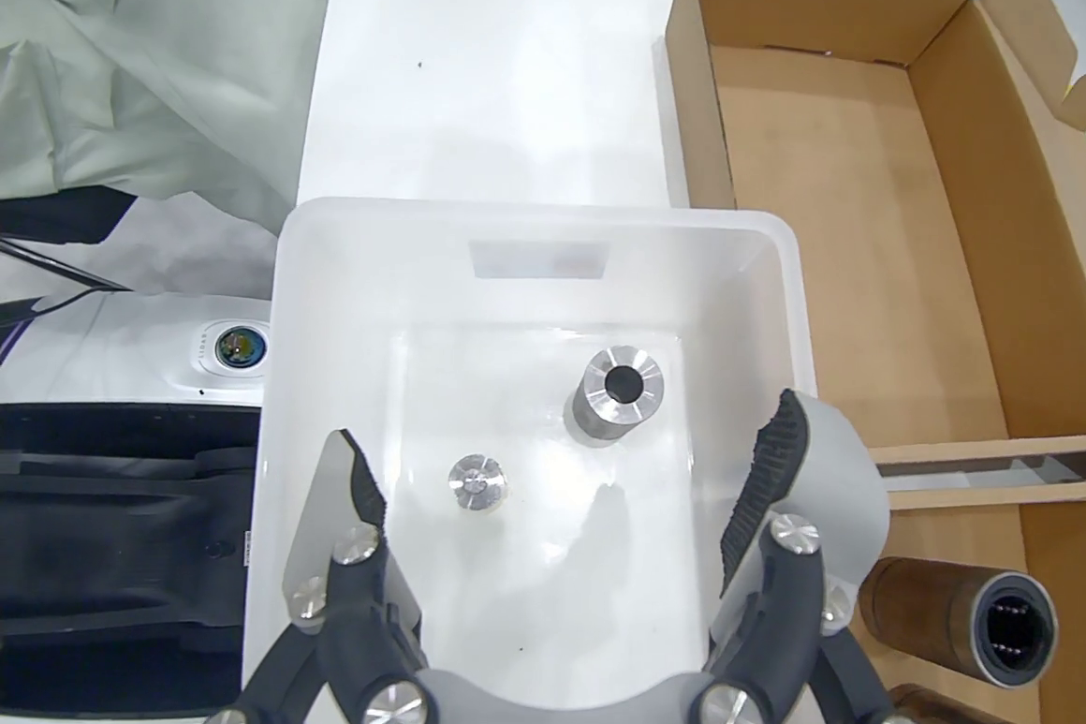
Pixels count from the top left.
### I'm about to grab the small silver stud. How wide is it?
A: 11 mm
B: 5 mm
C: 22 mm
C

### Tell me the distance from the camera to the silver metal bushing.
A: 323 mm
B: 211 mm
B

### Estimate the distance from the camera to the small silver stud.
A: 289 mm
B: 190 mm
B

